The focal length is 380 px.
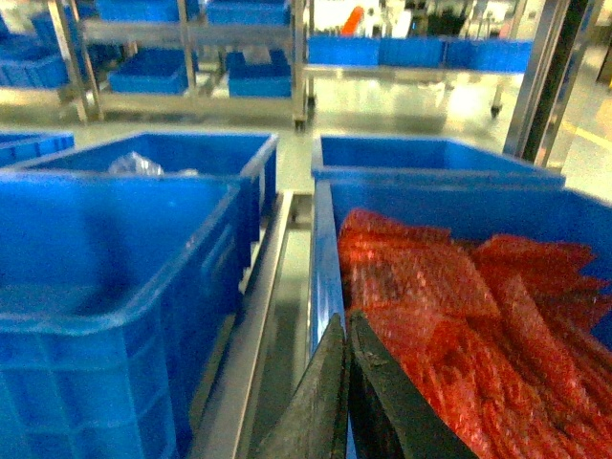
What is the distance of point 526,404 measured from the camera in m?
0.273

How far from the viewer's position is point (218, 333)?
0.440m

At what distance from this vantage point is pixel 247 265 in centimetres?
59.8

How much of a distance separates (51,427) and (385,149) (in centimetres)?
89.3

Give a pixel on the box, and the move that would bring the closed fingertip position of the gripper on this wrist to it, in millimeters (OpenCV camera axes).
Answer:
(86, 287), offset (-338, 51, 453)

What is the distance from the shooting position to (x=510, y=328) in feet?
1.178

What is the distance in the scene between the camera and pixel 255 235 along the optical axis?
66.5cm

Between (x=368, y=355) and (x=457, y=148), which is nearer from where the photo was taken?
(x=368, y=355)

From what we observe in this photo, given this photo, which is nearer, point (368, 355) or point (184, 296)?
point (368, 355)

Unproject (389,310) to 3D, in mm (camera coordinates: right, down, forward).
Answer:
(72, 69, 361)

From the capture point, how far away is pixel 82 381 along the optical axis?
218 millimetres

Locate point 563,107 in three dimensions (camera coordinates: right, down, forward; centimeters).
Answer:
(45.7, -23.6, 69.7)

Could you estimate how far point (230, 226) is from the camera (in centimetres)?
44.0

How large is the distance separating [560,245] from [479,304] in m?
0.167

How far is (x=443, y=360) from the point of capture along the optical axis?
12.31 inches

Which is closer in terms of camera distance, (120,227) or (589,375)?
(589,375)

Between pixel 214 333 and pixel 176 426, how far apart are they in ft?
0.450

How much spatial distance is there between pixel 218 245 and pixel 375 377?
12.69 inches
